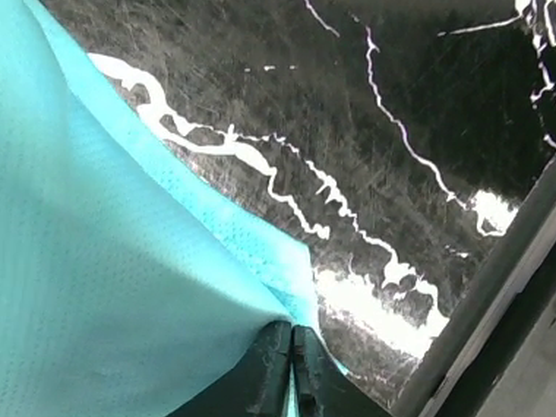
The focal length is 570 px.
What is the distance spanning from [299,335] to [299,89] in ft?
0.192

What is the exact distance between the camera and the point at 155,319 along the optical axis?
0.415ft

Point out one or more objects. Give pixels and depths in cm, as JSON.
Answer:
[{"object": "tabletop", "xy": [408, 88], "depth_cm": 15.7}, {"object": "t-shirt", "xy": [0, 205], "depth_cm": 10.6}]

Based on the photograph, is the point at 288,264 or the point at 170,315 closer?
the point at 170,315

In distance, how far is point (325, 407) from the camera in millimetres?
86

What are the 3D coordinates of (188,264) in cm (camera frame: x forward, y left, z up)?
(12.8, 2.0, -1.3)

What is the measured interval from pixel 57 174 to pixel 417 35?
98 millimetres

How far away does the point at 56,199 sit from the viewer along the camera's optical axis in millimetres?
110

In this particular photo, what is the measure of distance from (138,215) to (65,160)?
1.8 centimetres

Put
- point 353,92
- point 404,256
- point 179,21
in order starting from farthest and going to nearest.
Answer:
point 404,256
point 353,92
point 179,21

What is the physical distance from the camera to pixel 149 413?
13.3 cm

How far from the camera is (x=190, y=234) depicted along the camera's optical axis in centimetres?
12.9

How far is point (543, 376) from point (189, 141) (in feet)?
0.587

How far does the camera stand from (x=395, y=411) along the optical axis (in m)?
0.086

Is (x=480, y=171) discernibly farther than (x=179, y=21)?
Yes

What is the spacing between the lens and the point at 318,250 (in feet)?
0.506

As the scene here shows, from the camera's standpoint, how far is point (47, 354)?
0.117 m

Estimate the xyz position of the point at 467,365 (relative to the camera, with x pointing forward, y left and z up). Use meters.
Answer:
(0.212, -0.073, -0.060)
